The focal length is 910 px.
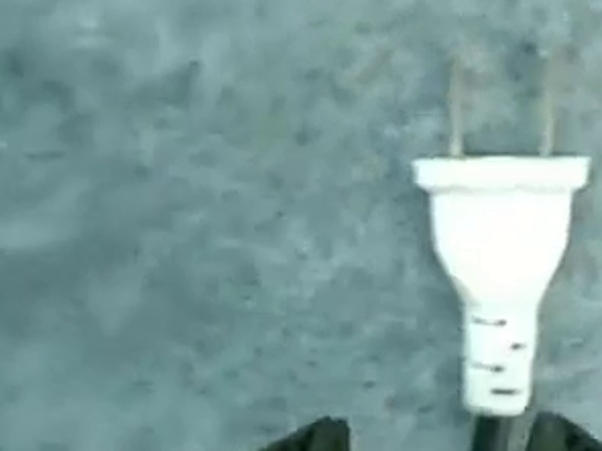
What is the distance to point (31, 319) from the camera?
156 mm

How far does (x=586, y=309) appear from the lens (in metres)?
0.134

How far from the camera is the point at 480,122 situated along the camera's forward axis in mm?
133

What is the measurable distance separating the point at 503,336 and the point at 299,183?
3.9 cm

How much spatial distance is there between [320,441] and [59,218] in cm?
6.1

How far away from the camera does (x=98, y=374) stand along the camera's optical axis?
15.5cm

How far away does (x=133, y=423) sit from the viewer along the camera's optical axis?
6.07 inches

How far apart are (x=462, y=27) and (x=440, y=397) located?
2.22 inches

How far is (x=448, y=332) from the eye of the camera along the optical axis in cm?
14.0

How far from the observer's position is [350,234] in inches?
5.57

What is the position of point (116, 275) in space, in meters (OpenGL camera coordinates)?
(-0.029, -0.008, -0.151)

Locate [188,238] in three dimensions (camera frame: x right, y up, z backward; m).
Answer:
(-0.018, -0.002, -0.148)

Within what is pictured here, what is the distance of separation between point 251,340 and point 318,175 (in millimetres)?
29

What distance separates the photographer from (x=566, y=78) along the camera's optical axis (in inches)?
5.09

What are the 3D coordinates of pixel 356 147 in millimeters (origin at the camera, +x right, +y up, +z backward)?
(8, 12, -139)

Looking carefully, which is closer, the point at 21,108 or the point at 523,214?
the point at 523,214

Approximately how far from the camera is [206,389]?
5.93 inches

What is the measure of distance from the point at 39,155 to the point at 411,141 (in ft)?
0.193

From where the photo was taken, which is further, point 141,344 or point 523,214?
point 141,344

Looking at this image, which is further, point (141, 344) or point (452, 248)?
point (141, 344)

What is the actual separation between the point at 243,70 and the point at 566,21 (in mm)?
48
